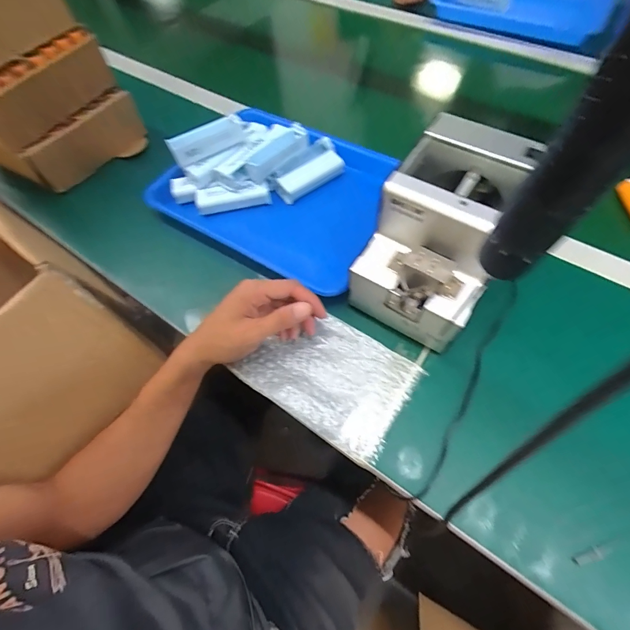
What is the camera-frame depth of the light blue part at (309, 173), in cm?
50.6
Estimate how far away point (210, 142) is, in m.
0.460
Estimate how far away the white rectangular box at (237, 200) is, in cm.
49.3
